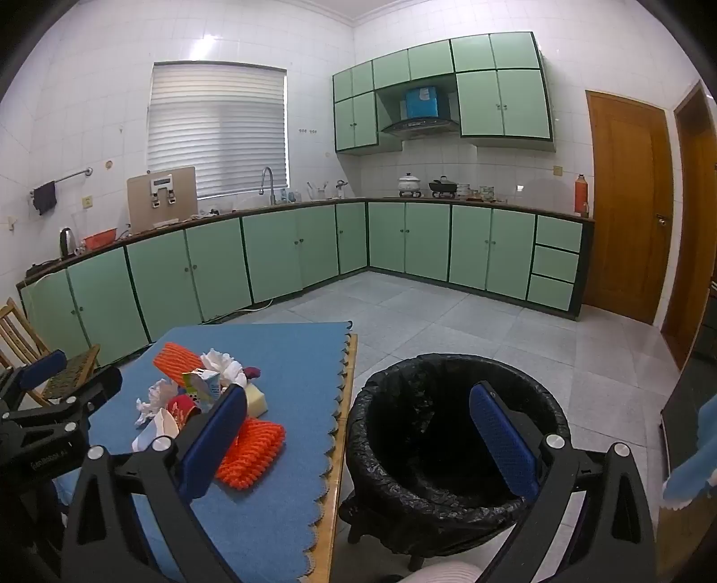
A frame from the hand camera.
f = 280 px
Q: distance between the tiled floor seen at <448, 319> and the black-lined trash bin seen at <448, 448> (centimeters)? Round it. ~141 cm
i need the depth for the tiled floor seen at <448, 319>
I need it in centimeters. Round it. ~183 cm
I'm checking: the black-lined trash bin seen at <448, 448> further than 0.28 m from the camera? yes
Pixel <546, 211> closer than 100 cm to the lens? no
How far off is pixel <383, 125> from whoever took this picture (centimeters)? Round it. ~248 cm
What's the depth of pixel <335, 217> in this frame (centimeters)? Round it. ~247 cm
